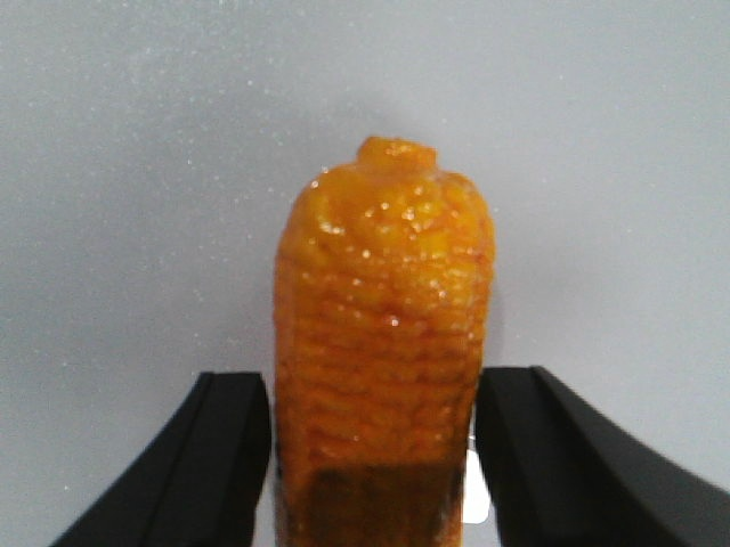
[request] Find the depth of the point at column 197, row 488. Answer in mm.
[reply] 80 mm
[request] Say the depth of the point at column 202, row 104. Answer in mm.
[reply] 138 mm
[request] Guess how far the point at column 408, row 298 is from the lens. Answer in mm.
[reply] 93 mm
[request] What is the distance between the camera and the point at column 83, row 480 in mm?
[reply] 142 mm
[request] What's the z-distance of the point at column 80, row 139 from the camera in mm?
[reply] 137 mm
